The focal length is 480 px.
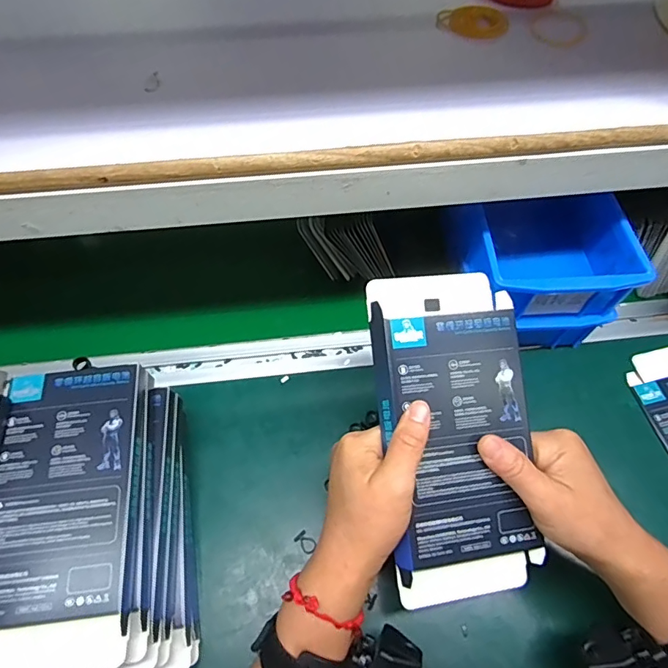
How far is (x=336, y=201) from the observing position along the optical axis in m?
0.345

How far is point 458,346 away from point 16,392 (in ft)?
1.052

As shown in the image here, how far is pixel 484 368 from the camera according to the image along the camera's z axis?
1.105ft

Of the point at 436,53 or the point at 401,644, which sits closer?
the point at 401,644

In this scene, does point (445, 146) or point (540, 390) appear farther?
point (540, 390)

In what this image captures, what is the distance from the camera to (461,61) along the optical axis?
0.370m

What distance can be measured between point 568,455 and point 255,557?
0.255 meters

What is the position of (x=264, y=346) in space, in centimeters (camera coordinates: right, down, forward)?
(-7.3, 1.4, 51.4)

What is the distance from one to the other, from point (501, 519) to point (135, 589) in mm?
244

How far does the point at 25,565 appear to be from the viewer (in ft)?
0.993

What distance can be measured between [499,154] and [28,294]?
45.9 cm

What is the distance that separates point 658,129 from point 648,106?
2.6cm

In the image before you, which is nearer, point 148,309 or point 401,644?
point 401,644

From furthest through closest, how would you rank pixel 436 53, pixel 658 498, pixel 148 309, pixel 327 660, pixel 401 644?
pixel 148 309 → pixel 658 498 → pixel 436 53 → pixel 401 644 → pixel 327 660

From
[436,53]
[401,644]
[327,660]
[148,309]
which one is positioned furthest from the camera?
[148,309]

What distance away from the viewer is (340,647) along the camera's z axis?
0.300 meters

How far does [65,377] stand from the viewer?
36.1 cm

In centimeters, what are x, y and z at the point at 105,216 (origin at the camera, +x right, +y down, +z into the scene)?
(-15.6, -8.1, 33.2)

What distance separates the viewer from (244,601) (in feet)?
1.263

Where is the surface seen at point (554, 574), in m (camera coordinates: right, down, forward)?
(0.180, 0.196, 0.395)

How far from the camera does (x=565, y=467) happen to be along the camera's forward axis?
0.322m

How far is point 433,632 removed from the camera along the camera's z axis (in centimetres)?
37.5

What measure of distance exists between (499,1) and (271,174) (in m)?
0.277
